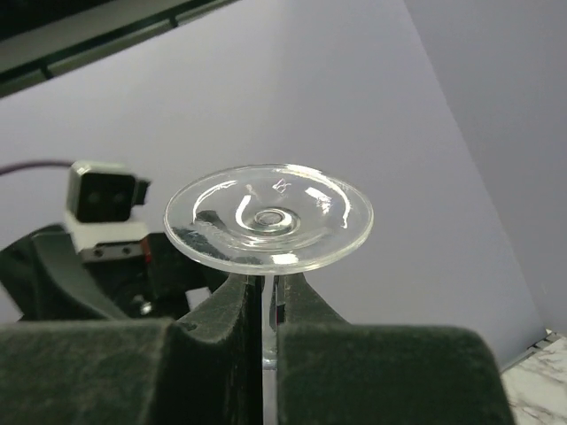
Say the depth of the spot at (505, 245).
(A) 36 centimetres
(B) 172 centimetres
(C) 78 centimetres
(C) 78 centimetres

Say the depth of the spot at (30, 146).
(A) 26 centimetres
(B) 62 centimetres
(C) 40 centimetres
(B) 62 centimetres

Say the depth of the spot at (123, 151).
(A) 33 centimetres
(B) 127 centimetres
(C) 251 centimetres
(D) 65 centimetres
(D) 65 centimetres

Say the depth of the spot at (282, 85).
(A) 98 centimetres
(B) 69 centimetres
(B) 69 centimetres

Say the depth of the spot at (54, 253).
(A) 9 centimetres
(B) 20 centimetres
(C) 14 centimetres
(B) 20 centimetres

